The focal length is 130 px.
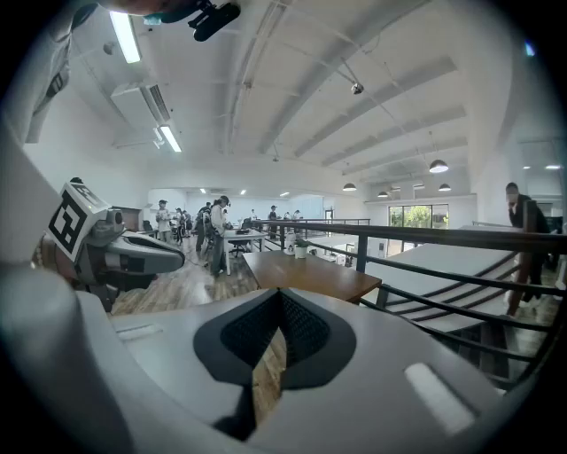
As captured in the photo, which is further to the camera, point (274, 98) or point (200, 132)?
point (200, 132)

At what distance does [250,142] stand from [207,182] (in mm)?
1892

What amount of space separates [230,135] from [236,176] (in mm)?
1405

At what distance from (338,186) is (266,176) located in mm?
3181

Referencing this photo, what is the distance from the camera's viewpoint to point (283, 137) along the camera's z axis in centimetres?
372.0

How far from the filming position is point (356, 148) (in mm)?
3800

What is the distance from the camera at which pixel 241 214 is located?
4756 millimetres

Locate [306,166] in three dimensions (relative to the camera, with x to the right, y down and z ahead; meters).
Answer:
(1.006, -2.158, 4.939)

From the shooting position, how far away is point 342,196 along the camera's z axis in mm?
5509

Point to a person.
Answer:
(524,223)

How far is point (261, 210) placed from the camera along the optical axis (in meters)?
4.977

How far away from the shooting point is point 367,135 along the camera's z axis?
315.6cm

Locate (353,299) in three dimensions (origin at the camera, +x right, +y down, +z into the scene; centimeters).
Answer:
(31.2, 33.6, 49.3)

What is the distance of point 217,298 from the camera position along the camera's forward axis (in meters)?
1.602

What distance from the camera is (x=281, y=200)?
5.186m

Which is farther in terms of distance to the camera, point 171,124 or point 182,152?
point 182,152

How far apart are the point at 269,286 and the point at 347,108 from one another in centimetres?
389.5
